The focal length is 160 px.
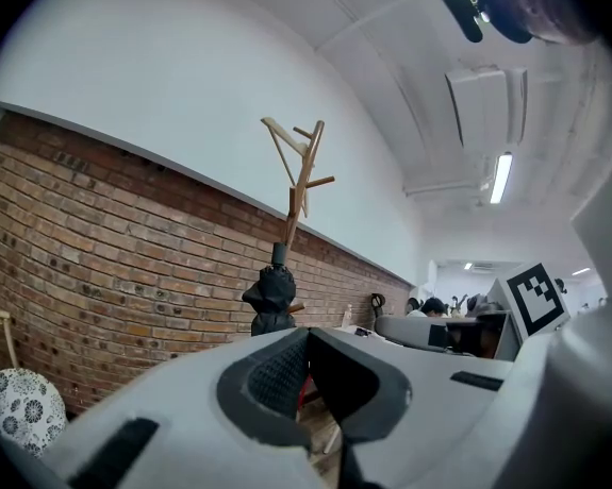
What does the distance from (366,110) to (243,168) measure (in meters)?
1.866

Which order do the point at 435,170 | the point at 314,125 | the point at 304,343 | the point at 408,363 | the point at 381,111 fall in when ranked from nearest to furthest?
the point at 408,363 → the point at 304,343 → the point at 314,125 → the point at 381,111 → the point at 435,170

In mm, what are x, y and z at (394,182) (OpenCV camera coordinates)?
(1237, -885, 2017)

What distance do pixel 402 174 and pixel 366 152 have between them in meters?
1.368

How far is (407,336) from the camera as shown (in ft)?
0.386

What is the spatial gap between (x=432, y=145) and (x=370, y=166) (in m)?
1.225

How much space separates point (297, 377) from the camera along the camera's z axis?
0.278 ft

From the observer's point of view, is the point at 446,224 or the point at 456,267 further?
the point at 456,267

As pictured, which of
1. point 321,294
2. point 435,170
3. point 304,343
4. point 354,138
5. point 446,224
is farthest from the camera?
point 446,224

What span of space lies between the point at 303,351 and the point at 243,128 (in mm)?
874

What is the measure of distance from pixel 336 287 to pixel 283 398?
1307 mm

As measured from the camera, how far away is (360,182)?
1.341m

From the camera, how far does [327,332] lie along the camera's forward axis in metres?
0.096

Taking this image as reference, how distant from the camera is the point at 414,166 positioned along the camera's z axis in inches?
84.71

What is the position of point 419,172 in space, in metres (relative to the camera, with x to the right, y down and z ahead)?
(1.890, -1.215, 2.226)

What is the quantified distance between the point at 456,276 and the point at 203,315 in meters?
6.314

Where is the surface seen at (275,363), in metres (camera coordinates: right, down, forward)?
(-0.016, 0.061, 0.070)

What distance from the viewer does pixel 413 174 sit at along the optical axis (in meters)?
2.317

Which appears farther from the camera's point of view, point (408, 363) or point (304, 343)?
point (304, 343)

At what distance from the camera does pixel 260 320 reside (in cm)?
32.4

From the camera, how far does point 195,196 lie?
2.075 ft

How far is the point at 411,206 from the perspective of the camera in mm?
2659

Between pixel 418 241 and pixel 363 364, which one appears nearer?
pixel 363 364
